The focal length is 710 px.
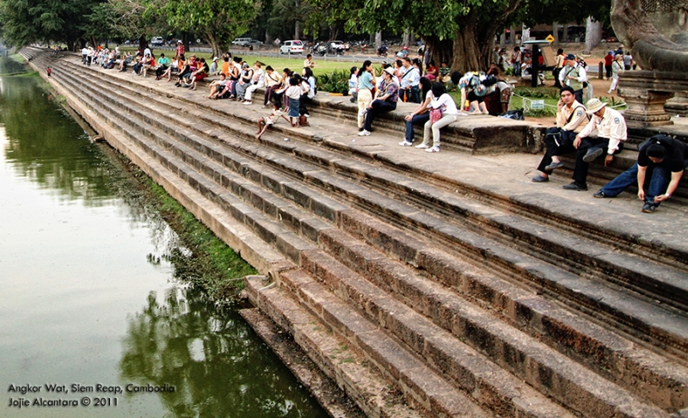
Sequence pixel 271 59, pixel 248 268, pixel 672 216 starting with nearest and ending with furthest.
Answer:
pixel 672 216 < pixel 248 268 < pixel 271 59

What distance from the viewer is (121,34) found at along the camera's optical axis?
40562mm

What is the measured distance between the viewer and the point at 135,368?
6301 mm

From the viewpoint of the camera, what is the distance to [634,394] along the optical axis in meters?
4.11

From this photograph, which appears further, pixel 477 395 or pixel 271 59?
pixel 271 59

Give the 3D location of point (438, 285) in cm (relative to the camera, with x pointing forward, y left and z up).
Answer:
(582, -77, -63)

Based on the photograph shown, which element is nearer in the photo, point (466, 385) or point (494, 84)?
point (466, 385)

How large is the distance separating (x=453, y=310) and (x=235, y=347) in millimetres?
2390

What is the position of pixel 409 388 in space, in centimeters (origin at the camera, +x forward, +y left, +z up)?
(507, -47, -128)

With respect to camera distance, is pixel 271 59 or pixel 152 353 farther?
pixel 271 59

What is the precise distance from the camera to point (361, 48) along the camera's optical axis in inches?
1982

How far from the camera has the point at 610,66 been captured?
19.8 m

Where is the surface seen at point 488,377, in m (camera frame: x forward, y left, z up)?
(4.71, -0.95, -1.11)

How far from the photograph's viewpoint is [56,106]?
27.5 m

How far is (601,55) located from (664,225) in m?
33.0

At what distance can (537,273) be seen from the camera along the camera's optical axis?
5090 mm

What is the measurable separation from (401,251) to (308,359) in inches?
49.2

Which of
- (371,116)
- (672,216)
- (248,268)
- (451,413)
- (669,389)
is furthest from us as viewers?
(371,116)

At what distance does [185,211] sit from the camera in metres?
11.2

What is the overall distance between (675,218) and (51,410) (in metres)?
5.10

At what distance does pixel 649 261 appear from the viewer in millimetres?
4805

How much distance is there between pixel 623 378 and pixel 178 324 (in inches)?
180

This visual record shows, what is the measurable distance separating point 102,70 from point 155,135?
18.1 metres
